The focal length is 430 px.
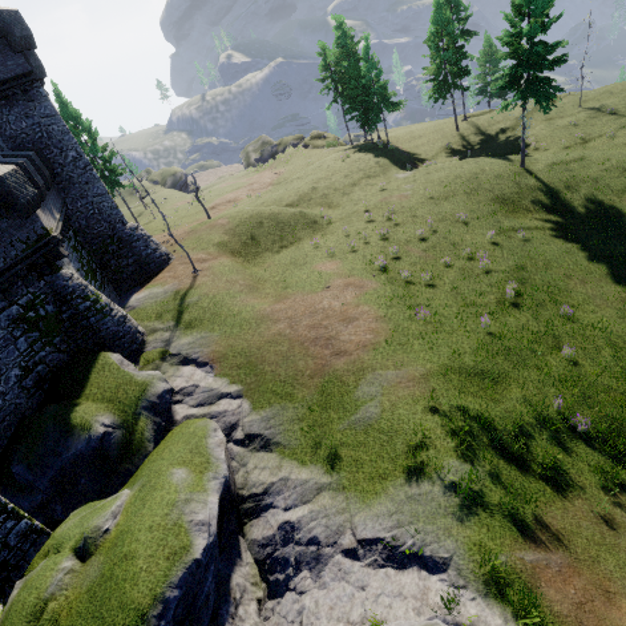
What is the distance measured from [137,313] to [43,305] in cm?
583

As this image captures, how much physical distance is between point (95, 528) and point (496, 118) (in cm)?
5206

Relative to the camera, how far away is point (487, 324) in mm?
19069

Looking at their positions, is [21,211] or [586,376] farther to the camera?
[21,211]

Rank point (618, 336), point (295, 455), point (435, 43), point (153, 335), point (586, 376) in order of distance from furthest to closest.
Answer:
1. point (435, 43)
2. point (153, 335)
3. point (618, 336)
4. point (586, 376)
5. point (295, 455)

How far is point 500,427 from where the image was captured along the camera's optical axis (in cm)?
1385

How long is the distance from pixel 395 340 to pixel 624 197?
21.8 metres

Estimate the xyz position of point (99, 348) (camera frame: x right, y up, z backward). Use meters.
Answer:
(-10.82, -1.86, -22.22)

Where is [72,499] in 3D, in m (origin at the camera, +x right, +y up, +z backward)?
(-9.79, -7.64, -17.70)

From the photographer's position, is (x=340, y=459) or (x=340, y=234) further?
(x=340, y=234)

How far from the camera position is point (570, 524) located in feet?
36.8

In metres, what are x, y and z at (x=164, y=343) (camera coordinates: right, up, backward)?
(-7.87, -1.67, -23.08)

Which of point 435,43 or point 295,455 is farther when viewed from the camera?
point 435,43

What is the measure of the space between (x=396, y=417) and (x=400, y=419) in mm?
168

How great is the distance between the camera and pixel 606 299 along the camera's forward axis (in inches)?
824

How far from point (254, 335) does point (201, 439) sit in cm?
647

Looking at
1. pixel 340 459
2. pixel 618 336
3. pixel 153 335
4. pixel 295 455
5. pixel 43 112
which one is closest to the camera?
pixel 340 459

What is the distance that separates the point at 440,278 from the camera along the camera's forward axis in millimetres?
23098

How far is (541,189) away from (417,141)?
906 inches

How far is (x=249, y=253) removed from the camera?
31524 mm

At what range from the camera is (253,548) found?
14634 millimetres

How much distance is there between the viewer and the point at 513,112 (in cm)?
4723

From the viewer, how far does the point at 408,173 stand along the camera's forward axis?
1484 inches
